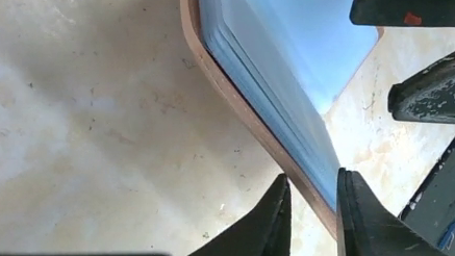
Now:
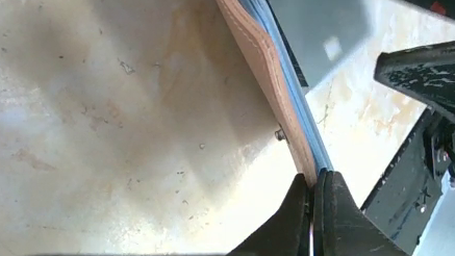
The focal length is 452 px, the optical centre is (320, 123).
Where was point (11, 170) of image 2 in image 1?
[104, 143]
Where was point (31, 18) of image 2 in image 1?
[113, 27]
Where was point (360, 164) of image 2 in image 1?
[413, 149]
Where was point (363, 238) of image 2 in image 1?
on the gripper
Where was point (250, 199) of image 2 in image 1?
hidden
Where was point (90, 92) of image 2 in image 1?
[159, 83]
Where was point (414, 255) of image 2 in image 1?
out of view
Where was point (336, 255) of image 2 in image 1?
on the gripper
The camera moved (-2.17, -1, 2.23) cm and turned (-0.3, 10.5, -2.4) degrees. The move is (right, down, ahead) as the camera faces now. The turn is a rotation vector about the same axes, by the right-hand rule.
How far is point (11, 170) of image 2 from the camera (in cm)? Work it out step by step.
In image 1: (104, 143)
Lens distortion: small
Corrected for the turn = (104, 143) rotated by (0.3, -10.5, 2.4) degrees = (-10, 131)
Disparity in y = 131 - 170 = -39 px
Pixels from centre = 131 - 123 = 8 px
Depth = (focal length * move down - pixels from centre * move ahead) / disparity = (452 * (-1) - 8 * 2.23) / (-39) = (-452 - 17.84) / (-39) = -469.84 / (-39) = 12.0 cm
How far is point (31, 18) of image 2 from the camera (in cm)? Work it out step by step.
In image 1: (113, 27)
Lens distortion: small
Corrected for the turn = (113, 27) rotated by (0.3, -10.5, 2.4) degrees = (7, 2)
Disparity in x = 7 - 31 = -24 px
Pixels from centre = 7 - 320 = -313 px
Depth = (focal length * move right - pixels from centre * move ahead) / disparity = (452 * (-2.17) - (-313) * 2.23) / (-24) = (-980.84 - (-697.99)) / (-24) = -282.85 / (-24) = 11.8 cm
